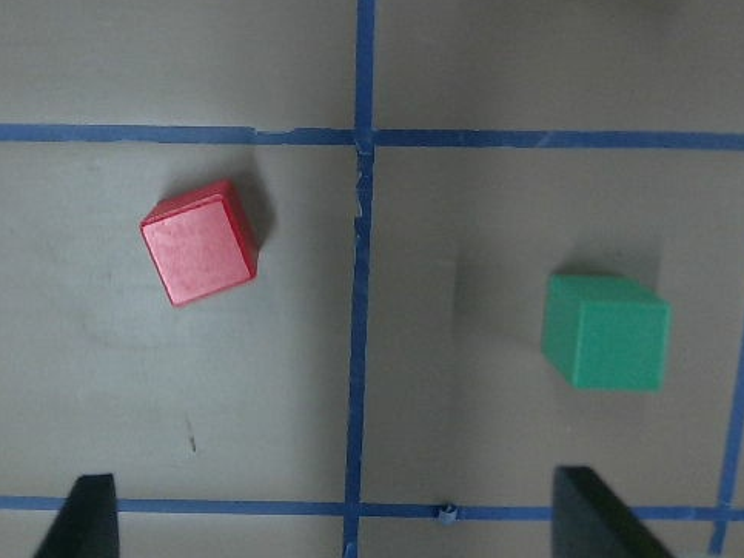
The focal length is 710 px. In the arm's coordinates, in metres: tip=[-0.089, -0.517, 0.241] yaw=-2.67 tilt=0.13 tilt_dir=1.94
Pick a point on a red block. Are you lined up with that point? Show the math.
Red block: pixel (199, 239)
Where the gripper would land: (300, 218)
Gap right in the picture ≈ -0.055 m
Gap up in the picture ≈ 0.000 m
Picture right, in the arm's axes = (cos(yaw), sin(yaw)) = (cos(-2.67), sin(-2.67)) = (-0.891, -0.454)
Picture up, in the arm's axes = (-sin(yaw), cos(yaw)) = (0.454, -0.891)
Move = gap right × picture right + gap up × picture up = -0.055 × (-0.891, -0.454) + 0.000 × (0.454, -0.891) = (0.049, 0.025) m
New position = tip + move = (-0.089, -0.517) + (0.049, 0.025) = (-0.040, -0.492) m
Length of the move = √(0.049² + 0.025²) = 0.055 m
Lined up (within 0.02 m)? 0.055 ≥ 0.02, so no
